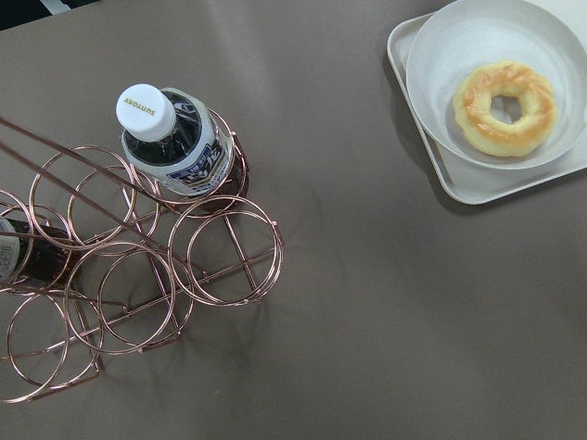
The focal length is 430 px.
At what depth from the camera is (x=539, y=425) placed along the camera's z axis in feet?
1.347

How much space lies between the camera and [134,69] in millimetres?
490

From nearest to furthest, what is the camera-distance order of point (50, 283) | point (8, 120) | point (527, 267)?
1. point (50, 283)
2. point (527, 267)
3. point (8, 120)

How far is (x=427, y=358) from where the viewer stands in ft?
1.394

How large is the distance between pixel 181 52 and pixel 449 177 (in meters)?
0.329

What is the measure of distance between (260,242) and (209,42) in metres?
0.239

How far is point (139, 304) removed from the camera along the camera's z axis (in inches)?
17.36

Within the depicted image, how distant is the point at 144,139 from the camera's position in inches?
10.21

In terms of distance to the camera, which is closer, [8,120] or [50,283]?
[50,283]

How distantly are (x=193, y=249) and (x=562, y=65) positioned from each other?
448 mm

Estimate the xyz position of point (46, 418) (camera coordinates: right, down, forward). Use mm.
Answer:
(-243, 196, 423)

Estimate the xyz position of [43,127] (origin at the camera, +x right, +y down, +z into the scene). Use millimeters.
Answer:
(-278, -103, 480)

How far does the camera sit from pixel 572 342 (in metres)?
0.424

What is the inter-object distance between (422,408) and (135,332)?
29.3cm

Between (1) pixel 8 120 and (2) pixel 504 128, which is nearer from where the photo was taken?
(2) pixel 504 128

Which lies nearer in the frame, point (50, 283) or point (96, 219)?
point (50, 283)

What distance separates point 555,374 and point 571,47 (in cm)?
34.3

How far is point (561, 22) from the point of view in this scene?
18.07 inches

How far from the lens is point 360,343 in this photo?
0.429 metres

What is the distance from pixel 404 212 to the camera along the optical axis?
0.452m

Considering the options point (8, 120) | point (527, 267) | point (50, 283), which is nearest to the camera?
point (50, 283)

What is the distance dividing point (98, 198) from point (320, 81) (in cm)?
27.4

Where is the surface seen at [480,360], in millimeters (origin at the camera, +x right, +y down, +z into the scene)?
(185, 139, 423)
